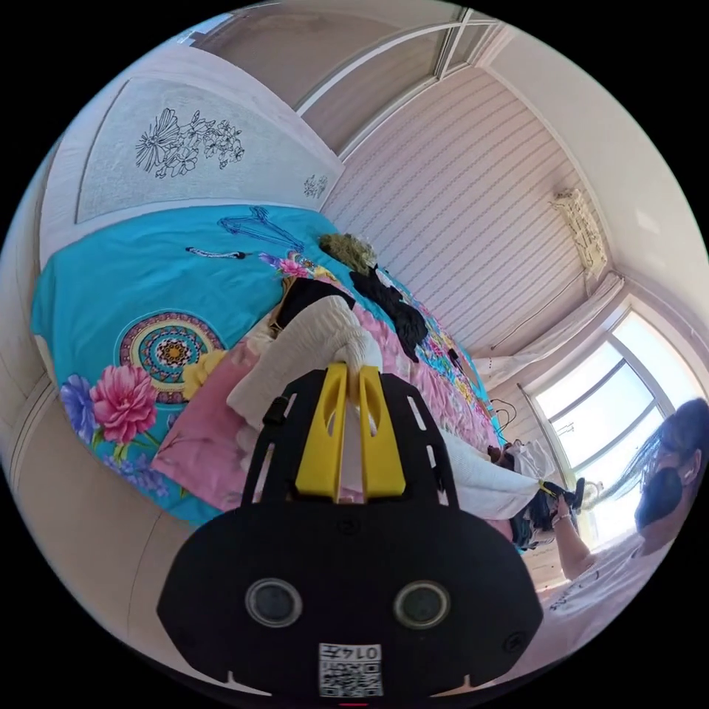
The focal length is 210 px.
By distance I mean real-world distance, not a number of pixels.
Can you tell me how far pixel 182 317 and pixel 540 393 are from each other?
252.9 centimetres

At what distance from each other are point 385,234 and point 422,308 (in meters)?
0.68

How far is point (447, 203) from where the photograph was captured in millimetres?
1230

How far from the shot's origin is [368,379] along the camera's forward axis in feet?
0.36

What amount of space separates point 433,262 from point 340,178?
1.02 metres

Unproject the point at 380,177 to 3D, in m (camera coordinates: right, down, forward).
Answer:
(0.180, -1.387, 1.200)

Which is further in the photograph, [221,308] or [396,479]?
[221,308]

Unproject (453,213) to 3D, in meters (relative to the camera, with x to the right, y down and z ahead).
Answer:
(0.745, -1.143, 1.271)

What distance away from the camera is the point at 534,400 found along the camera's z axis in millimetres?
1605

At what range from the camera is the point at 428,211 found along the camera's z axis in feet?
4.27

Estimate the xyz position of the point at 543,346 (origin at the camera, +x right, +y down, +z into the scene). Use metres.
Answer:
(1.811, -0.145, 1.526)

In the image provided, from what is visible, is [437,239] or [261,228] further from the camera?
[437,239]

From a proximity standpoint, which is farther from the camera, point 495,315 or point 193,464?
point 495,315

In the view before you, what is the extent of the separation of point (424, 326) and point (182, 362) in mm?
1103

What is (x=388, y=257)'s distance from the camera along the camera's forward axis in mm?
1586

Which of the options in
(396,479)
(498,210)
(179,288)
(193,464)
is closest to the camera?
(396,479)

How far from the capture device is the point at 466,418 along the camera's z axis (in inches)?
33.64

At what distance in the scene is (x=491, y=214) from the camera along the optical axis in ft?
3.90

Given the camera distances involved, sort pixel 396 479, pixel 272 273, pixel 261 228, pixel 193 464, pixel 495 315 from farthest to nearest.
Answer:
pixel 495 315
pixel 261 228
pixel 272 273
pixel 193 464
pixel 396 479

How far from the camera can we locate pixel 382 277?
118.6cm

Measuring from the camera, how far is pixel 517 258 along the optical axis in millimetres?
1343

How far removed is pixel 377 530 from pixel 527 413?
2.22 metres

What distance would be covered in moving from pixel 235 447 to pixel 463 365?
1.56 meters
